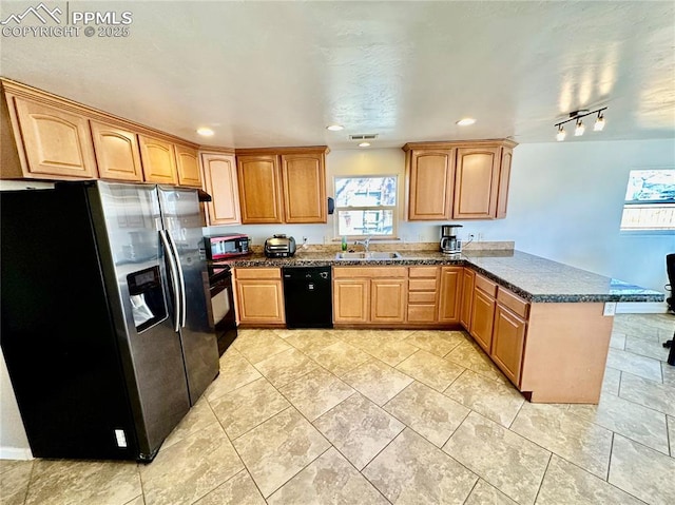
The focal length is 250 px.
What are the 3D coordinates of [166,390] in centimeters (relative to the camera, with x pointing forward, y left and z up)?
(167, 115, -92)

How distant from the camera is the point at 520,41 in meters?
1.14

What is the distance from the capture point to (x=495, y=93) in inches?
66.4

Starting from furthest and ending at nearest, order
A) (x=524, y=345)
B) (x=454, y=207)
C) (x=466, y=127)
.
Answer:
1. (x=454, y=207)
2. (x=466, y=127)
3. (x=524, y=345)

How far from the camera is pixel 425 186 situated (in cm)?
308

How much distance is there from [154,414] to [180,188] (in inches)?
60.3

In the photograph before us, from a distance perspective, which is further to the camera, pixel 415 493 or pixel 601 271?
pixel 601 271

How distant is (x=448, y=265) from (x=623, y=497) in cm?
198

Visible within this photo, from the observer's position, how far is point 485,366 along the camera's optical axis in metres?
2.40

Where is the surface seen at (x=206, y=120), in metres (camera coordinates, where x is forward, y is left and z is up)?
(2.11, 1.11, 1.12)

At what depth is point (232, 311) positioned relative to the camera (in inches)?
116

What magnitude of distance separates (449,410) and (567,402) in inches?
37.4

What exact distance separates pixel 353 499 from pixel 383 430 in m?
0.48

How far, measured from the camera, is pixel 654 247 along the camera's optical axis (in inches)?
131

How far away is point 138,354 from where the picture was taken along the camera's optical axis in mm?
1470

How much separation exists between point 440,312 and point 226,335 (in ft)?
8.23

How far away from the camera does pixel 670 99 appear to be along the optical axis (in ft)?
6.09

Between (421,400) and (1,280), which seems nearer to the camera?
(1,280)

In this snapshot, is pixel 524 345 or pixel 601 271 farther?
pixel 601 271

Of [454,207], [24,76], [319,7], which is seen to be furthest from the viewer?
[454,207]

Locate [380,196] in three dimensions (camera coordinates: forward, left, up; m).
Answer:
(3.47, -0.60, 0.78)

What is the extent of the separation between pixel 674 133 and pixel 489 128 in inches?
94.4

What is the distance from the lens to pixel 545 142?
314 centimetres
